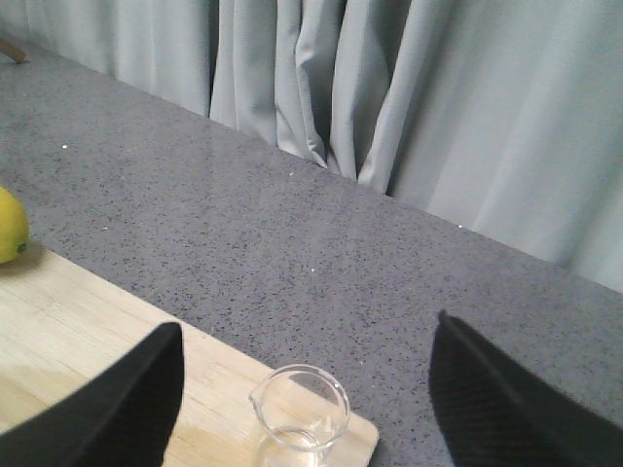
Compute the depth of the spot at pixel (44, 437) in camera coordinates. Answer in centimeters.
6.8 centimeters
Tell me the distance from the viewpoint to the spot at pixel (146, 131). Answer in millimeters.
630 millimeters
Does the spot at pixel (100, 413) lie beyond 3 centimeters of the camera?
Yes
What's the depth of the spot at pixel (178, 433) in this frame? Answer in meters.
0.283 meters
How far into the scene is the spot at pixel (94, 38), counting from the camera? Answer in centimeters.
75.0 centimeters
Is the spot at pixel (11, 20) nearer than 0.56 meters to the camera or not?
No
